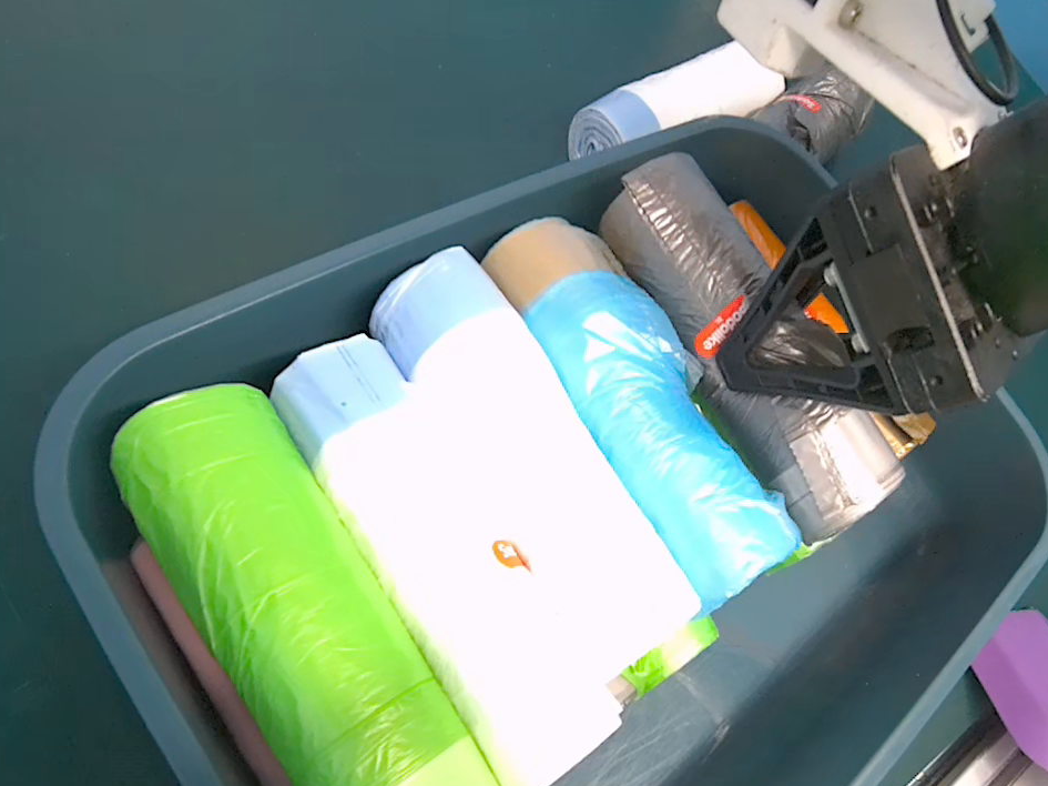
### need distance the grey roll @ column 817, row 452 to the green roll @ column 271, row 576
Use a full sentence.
A string stretched from the grey roll @ column 817, row 452 to the green roll @ column 271, row 576 would measure 0.180 m.

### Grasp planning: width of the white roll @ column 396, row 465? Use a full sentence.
Edge to edge, the white roll @ column 396, row 465 spans 0.045 m.

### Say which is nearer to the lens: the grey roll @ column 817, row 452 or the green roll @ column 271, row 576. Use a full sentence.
Of the grey roll @ column 817, row 452 and the green roll @ column 271, row 576, nearest the camera position is the green roll.

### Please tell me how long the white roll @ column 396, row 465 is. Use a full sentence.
From one end to the other, the white roll @ column 396, row 465 is roughly 0.141 m.

